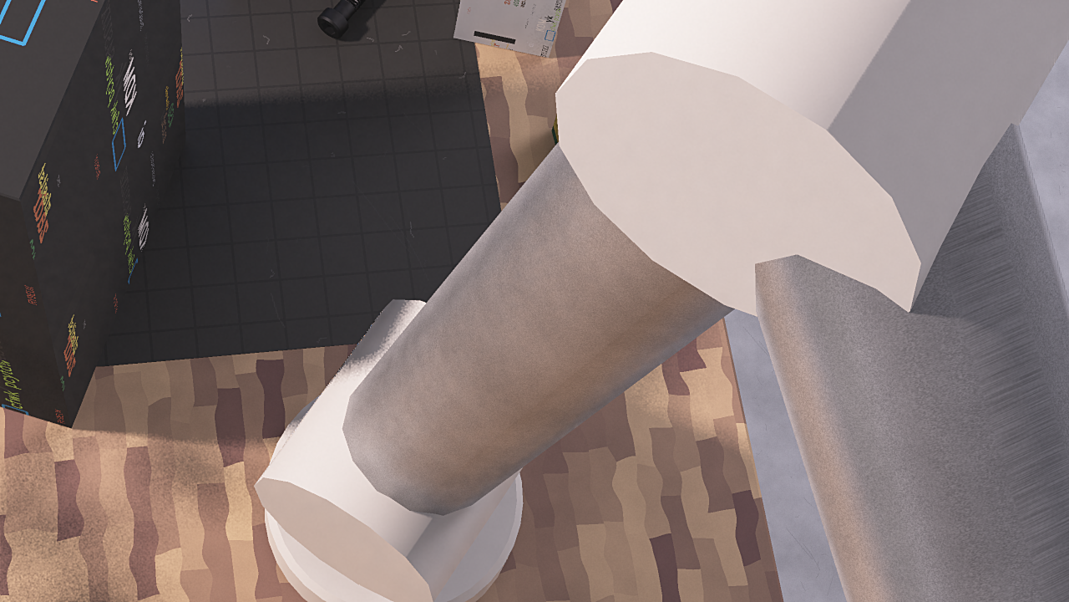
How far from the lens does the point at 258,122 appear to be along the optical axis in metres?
1.171

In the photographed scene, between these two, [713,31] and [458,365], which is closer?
[713,31]

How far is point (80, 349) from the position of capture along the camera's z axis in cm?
103.6

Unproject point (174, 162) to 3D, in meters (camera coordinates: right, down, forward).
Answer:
(-0.213, -0.082, 1.143)

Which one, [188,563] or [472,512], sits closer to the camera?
[472,512]

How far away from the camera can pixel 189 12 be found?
1.194 meters

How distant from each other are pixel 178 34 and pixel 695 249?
57.1cm

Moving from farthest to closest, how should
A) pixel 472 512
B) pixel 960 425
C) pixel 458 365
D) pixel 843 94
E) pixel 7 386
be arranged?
pixel 7 386 → pixel 472 512 → pixel 458 365 → pixel 960 425 → pixel 843 94

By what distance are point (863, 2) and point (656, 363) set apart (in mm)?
255

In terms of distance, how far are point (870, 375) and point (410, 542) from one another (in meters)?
0.461

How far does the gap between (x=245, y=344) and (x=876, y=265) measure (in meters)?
0.676

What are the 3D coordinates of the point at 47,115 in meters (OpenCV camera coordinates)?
(-0.209, -0.079, 0.829)

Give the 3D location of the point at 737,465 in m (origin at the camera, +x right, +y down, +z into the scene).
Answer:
(0.119, 0.096, 1.131)

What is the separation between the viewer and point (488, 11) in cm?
117.9

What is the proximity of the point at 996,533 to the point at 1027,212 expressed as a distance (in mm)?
85

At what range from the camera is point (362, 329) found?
1.129 m

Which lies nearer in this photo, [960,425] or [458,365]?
[960,425]

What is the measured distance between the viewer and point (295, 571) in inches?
40.78

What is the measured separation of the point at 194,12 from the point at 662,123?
29.74 inches

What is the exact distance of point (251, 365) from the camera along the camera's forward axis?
111.1cm

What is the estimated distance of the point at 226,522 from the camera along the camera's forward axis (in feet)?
3.521

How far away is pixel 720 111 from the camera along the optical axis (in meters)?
0.473

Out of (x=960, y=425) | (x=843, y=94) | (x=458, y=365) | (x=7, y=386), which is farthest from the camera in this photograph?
(x=7, y=386)
